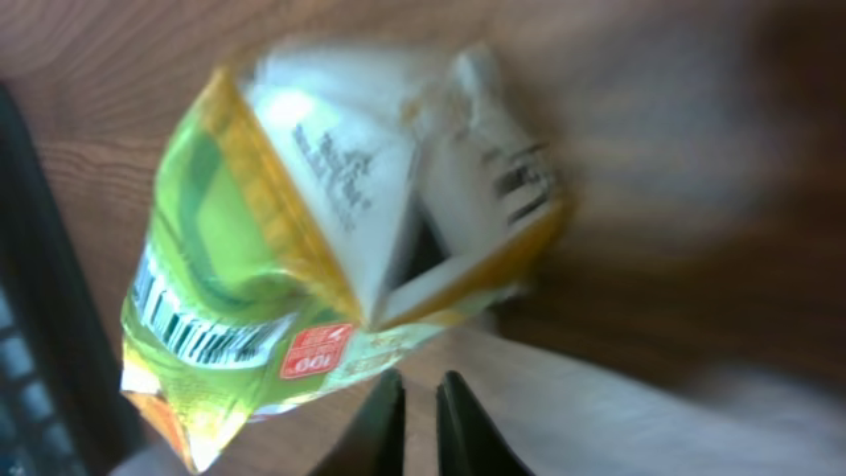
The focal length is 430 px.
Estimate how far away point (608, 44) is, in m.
0.072
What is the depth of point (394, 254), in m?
0.067
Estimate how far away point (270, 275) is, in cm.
6.7
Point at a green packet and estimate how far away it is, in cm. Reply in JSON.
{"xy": [345, 230], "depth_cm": 6.7}
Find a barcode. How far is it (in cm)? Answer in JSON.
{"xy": [209, 344], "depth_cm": 7.9}
